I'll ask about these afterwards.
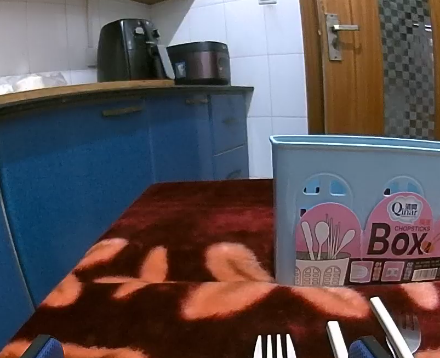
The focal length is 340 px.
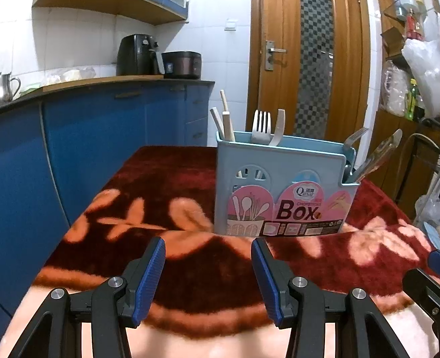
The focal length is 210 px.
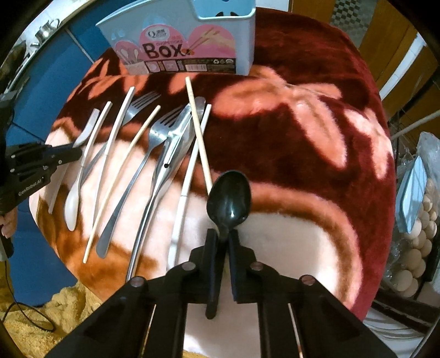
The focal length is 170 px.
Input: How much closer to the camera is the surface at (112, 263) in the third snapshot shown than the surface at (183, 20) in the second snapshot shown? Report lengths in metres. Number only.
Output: 1.1
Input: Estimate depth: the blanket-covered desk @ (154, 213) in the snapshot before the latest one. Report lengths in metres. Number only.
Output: 0.3
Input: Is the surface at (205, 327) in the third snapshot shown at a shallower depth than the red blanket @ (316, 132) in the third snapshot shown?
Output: yes
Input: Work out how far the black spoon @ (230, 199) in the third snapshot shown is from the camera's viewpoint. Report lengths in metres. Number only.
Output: 0.1
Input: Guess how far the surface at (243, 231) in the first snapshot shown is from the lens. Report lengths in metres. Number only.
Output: 0.4
